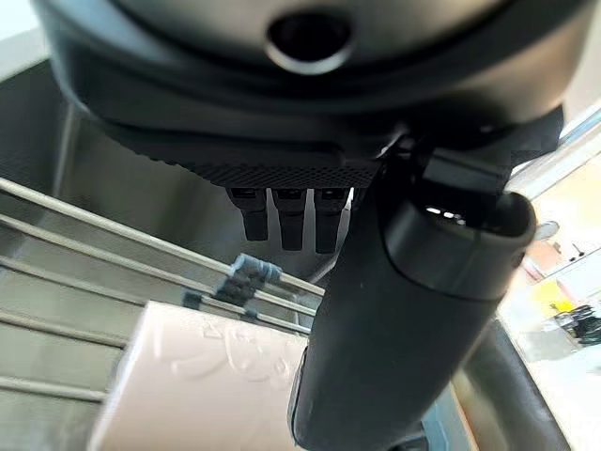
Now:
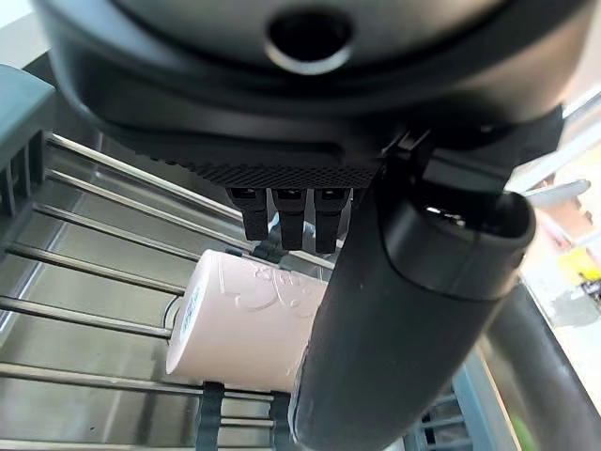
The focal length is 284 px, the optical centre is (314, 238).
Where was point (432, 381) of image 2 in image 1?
on the gripper
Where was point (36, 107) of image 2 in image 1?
out of view
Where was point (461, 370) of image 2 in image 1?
[442, 429]
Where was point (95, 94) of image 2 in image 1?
on the gripper
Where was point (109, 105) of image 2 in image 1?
on the gripper
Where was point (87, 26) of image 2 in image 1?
on the gripper
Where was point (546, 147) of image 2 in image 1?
on the gripper
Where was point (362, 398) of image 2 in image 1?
on the gripper
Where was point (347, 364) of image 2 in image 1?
on the gripper
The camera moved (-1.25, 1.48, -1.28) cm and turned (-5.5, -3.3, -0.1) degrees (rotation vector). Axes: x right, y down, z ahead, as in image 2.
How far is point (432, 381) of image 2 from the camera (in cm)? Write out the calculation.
Match in image 1: it moves with the camera, so can't triangulate
Depth by eye: about 6.2 cm
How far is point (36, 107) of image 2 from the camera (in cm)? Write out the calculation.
Match in image 1: out of view, so can't triangulate
Depth by eye: about 15.9 cm
